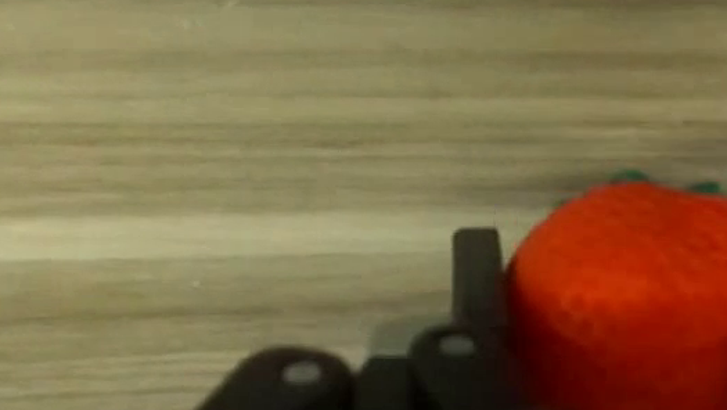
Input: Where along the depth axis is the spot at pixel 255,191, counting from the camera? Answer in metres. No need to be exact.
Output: About 0.22 m.
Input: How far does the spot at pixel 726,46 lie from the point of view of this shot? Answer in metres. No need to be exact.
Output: Somewhere near 0.18 m.
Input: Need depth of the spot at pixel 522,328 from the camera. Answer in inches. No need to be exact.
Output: Close to 6 in.
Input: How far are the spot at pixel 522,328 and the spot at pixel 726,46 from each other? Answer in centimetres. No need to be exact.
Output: Best guess: 7 cm.
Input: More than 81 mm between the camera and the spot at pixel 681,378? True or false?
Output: True
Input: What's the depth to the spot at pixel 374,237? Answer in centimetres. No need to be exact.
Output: Close to 22 cm.
